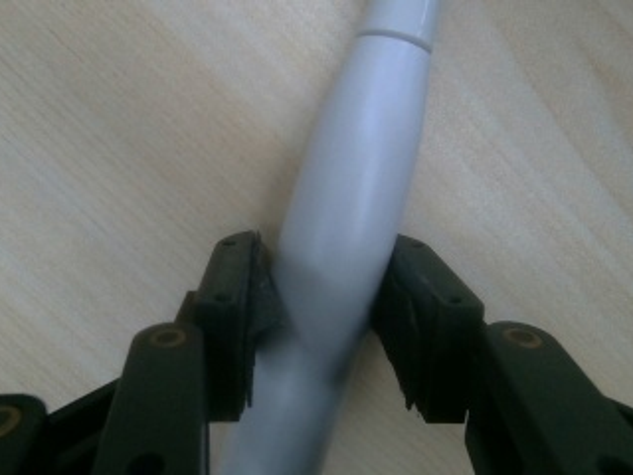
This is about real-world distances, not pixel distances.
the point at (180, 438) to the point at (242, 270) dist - 3.5 centimetres.
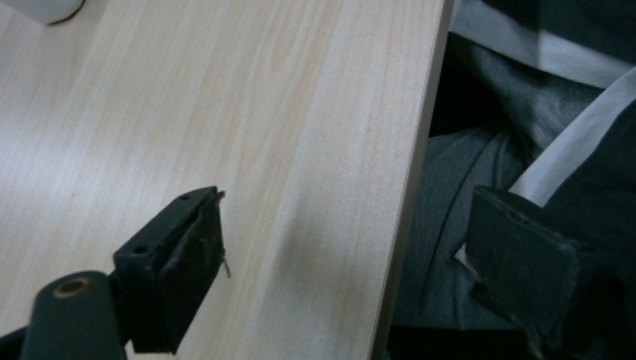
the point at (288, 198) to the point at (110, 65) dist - 17.5 centimetres.
